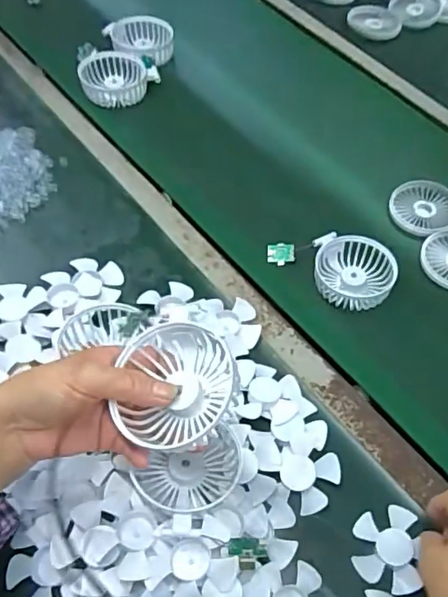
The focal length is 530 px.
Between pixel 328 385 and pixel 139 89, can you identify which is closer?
pixel 328 385

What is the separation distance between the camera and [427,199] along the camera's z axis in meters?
0.70

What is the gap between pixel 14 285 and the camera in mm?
593

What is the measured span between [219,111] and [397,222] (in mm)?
385

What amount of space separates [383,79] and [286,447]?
66.3 centimetres

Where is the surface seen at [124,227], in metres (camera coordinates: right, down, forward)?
(-0.112, -0.074, 0.654)

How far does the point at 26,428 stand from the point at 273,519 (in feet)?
0.70

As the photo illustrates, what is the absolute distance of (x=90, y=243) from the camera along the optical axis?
0.64 metres

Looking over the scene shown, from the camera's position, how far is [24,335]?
1.796 ft

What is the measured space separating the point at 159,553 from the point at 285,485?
12.1 cm

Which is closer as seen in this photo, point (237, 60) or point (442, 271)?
point (442, 271)

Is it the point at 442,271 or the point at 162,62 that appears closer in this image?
the point at 442,271

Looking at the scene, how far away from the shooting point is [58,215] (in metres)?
0.67

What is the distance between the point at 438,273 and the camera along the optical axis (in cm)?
61.6

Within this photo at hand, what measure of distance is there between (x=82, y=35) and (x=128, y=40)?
0.09 m

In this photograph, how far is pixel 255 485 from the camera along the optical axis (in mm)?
442

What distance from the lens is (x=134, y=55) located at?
880 millimetres

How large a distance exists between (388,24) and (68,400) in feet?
3.04

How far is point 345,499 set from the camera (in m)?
0.43

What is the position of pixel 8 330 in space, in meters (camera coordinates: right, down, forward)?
(-0.212, 0.038, 0.557)

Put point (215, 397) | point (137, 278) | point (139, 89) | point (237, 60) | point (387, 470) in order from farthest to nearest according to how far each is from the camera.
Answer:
point (237, 60), point (139, 89), point (137, 278), point (387, 470), point (215, 397)

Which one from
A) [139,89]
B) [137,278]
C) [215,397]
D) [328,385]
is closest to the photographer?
[215,397]

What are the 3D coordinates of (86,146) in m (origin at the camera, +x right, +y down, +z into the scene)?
(-0.170, -0.182, 0.741)
